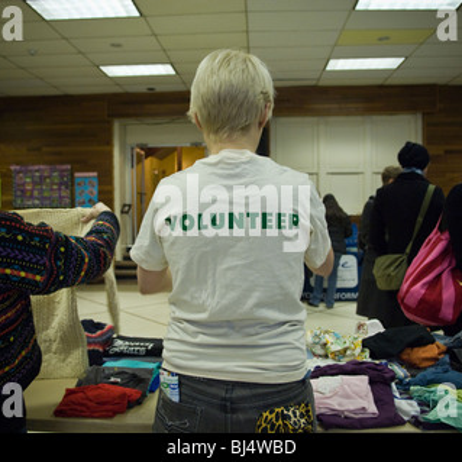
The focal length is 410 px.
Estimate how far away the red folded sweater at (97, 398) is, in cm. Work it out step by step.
Endpoints: (60, 401), (141, 401)
Real size ≈ 26.1 cm
Size in the image = 141 − 60 = 81 px
Distance = focal length × real size / size in the image = 410 × 26.1 / 81 = 132.1 cm
